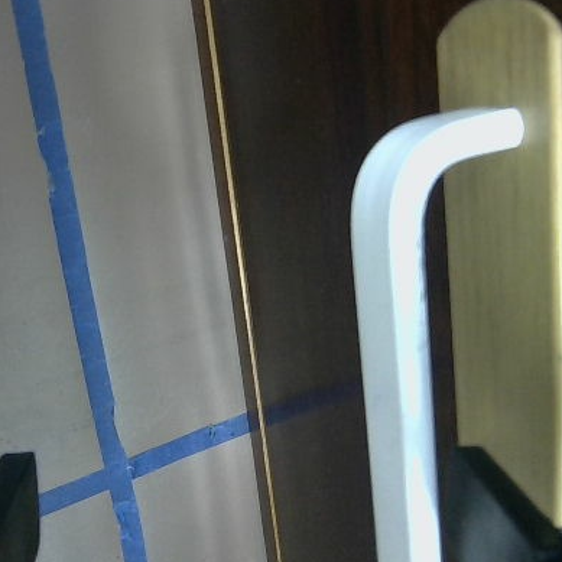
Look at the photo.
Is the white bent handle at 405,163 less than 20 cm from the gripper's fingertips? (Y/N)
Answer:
Y
